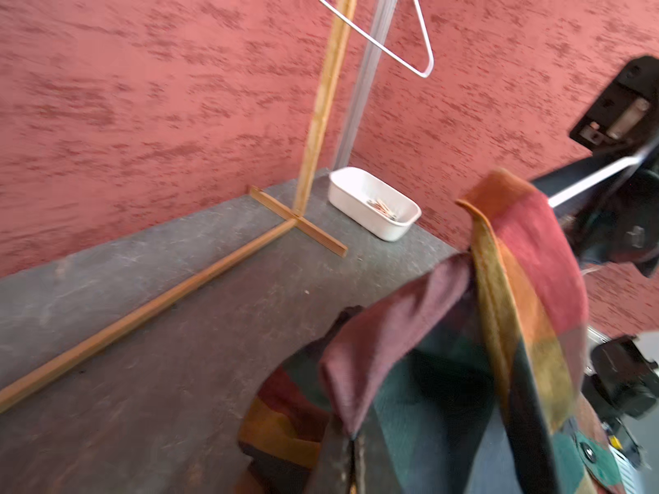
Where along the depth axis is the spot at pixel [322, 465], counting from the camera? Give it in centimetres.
roughly 6.4 cm
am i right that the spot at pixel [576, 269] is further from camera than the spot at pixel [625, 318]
no
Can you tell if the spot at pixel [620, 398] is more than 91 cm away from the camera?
no
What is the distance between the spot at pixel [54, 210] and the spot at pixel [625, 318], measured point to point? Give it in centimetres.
roughly 114.5 cm
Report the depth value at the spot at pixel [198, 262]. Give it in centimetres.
roughly 48.9 cm
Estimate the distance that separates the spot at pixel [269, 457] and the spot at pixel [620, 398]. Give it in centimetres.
roughly 50.6 cm
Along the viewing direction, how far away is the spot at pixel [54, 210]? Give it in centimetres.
roughly 40.7 cm
